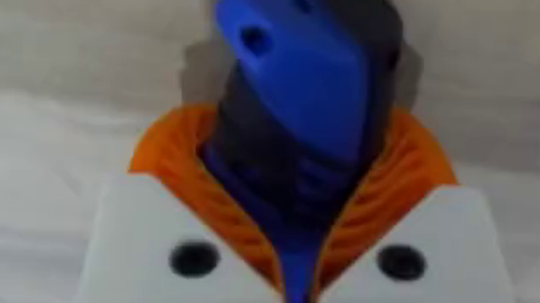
At what distance from the camera does the screwdriver @ [298, 71] appear? Roughly is fine. Don't use digits. one hundred sixty-six millimetres
Pixel [51, 260] is how far from the screwdriver @ [298, 71]? Roughly is fine. Don't use digits. one hundred seventy-one millimetres
Taking 400 millimetres as the threshold, is pixel [478, 125] beyond it from the camera? Write 1 for yes and 0 for no. 0
How far is pixel [286, 163] from me, looking through this camera? Roughly is fine. Don't use digits. one hundred seventy-five millimetres
Let me know the depth of pixel [116, 151]. Roughly is fine. Don't use digits. two hundred twenty-five millimetres
